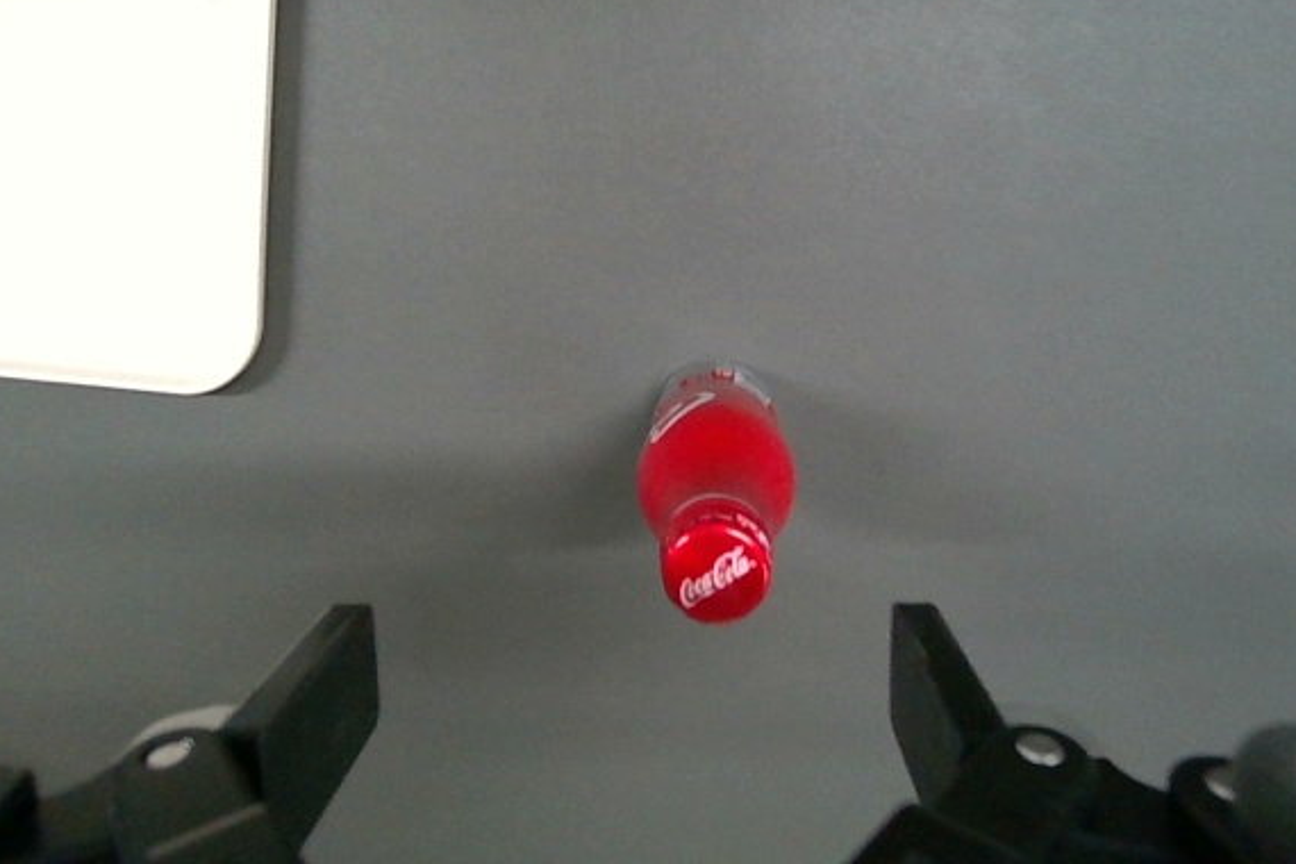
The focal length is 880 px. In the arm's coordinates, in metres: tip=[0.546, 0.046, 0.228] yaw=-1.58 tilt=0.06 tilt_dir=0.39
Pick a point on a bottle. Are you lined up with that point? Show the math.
Bottle: at (742, 483)
Spot straight below the gripper: (654, 479)
Gap right in the picture ~ 0.025 m
Gap up in the picture ~ 0.002 m
Picture right, in the arm's axes = (cos(yaw), sin(yaw)) = (cos(-1.58), sin(-1.58)) = (-0.009, -1.000)
Picture up, in the arm's axes = (-sin(yaw), cos(yaw)) = (1.000, -0.009)
Move = gap right * picture right + gap up * picture up = 0.025 * (-0.009, -1.000) + 0.002 * (1.000, -0.009) = (0.002, -0.025) m
New position = tip + move = (0.546, 0.046) + (0.002, -0.025) = (0.548, 0.021) m
Length of the move = sqrt(0.002**2 + (-0.025)**2) = 0.025 m
Lined up (within 0.02 m)? 0.025 >= 0.02, so no
